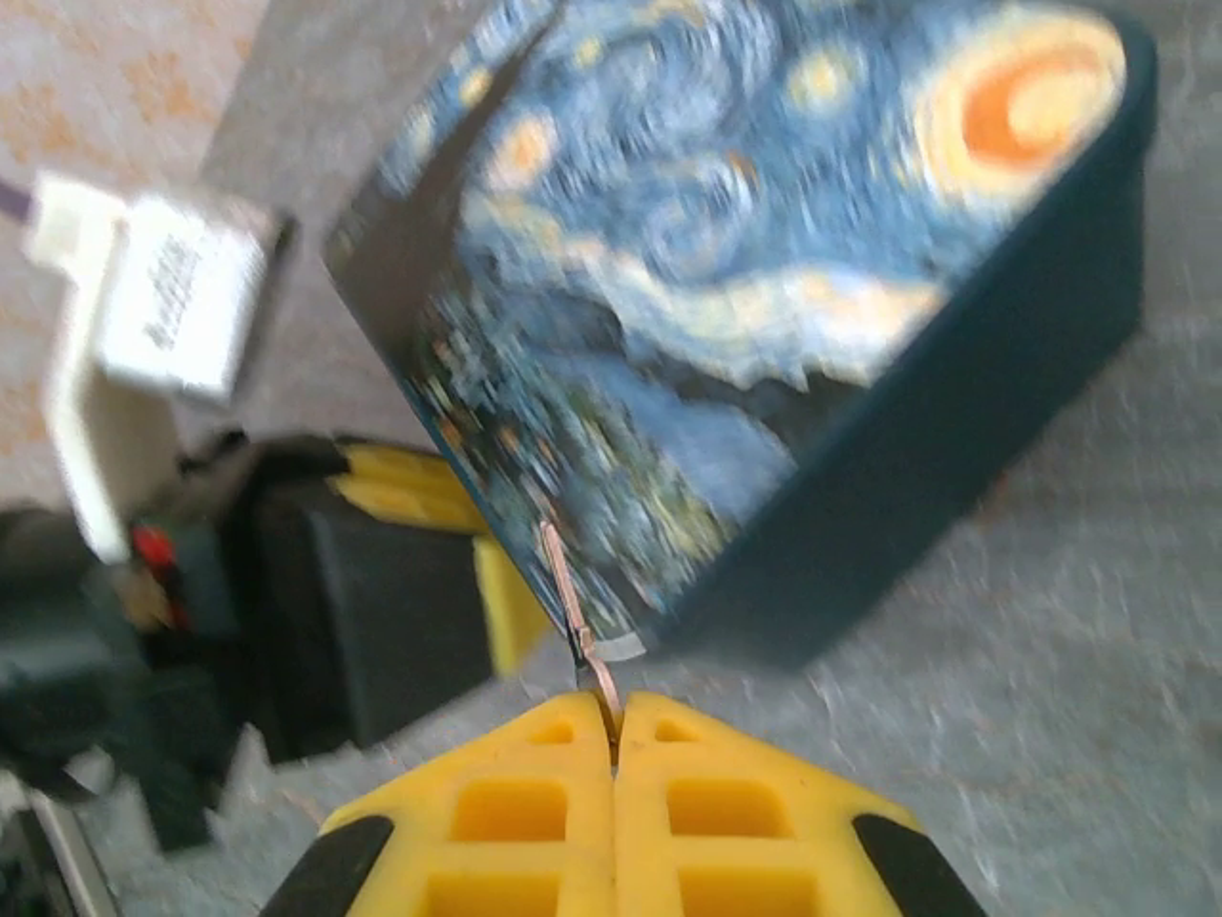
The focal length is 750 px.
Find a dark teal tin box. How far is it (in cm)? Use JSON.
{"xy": [791, 258], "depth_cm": 12.9}
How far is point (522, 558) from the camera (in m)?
0.149
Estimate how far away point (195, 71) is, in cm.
60.9
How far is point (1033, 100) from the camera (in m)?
0.111
